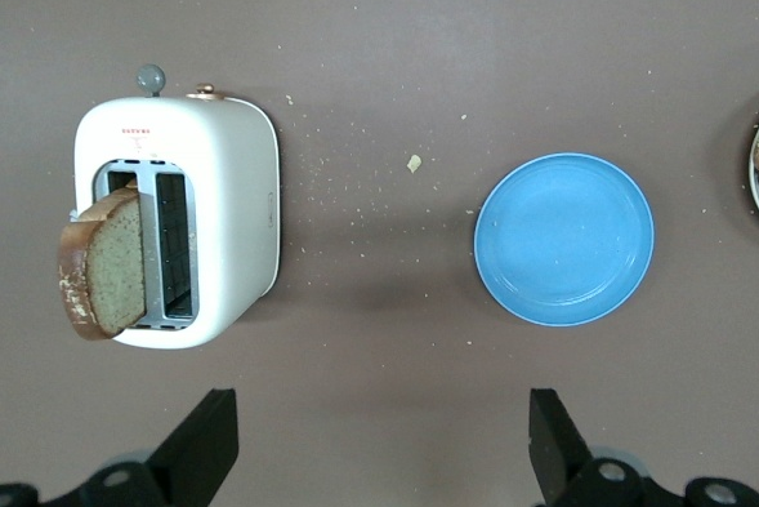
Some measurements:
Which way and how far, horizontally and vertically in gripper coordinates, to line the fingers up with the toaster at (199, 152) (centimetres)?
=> 17.0 centimetres to the left, 8.8 centimetres up.
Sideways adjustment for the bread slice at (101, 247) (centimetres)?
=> 22.7 centimetres to the left.
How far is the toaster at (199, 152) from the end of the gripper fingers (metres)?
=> 0.319 metres.
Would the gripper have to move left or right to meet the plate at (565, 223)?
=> Right.
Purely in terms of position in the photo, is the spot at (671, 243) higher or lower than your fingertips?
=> Higher.
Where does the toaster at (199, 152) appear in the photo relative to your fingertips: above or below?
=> Above.
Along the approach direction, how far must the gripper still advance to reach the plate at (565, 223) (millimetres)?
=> 408 millimetres.
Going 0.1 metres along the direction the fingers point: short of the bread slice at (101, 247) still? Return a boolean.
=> True
